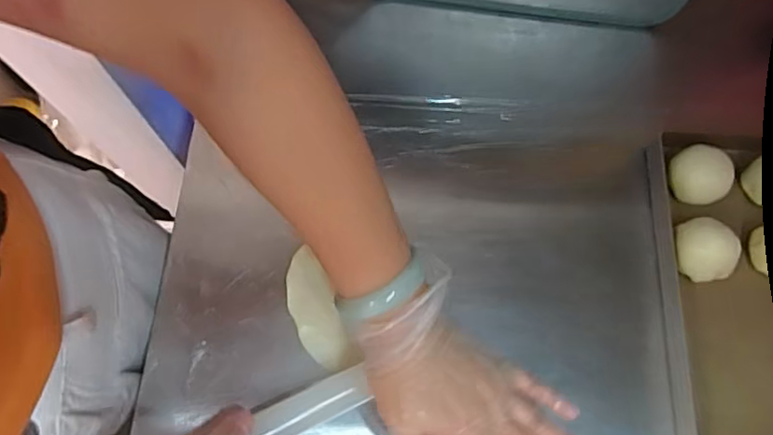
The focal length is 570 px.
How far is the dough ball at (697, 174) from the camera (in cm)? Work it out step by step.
Opposite edges: (667, 173), (735, 173)
Physical span ≈ 5.7 cm
Span in pixels = 735 − 667 = 68 px
Distance = focal length × physical span / span in pixels = 570 × 5.7 / 68 = 47.8 cm
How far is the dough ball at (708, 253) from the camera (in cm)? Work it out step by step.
Opposite edges: (675, 248), (742, 248)
Physical span ≈ 5.4 cm
Span in pixels = 742 − 675 = 67 px
Distance = focal length × physical span / span in pixels = 570 × 5.4 / 67 = 45.9 cm
